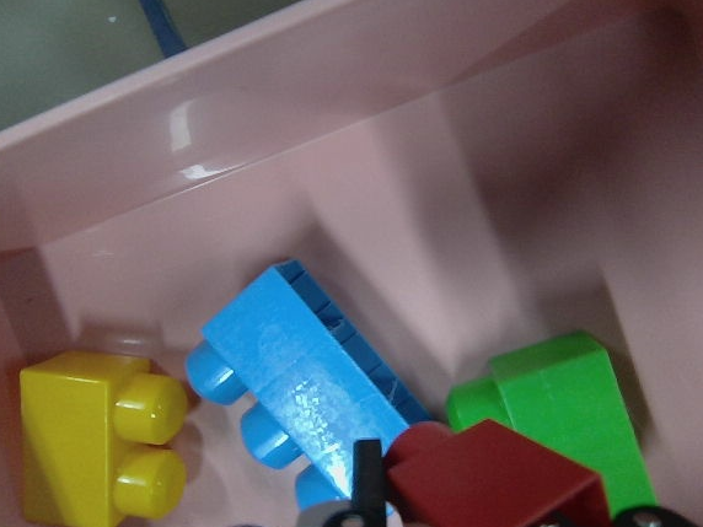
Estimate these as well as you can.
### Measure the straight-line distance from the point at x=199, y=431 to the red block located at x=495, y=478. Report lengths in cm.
around 16.1 cm

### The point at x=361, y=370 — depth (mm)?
around 201 mm

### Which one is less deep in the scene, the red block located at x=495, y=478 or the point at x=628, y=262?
the red block located at x=495, y=478

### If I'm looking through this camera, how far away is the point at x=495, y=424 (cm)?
around 14.6 cm

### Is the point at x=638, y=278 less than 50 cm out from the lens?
yes

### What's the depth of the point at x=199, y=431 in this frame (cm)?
around 24.8 cm

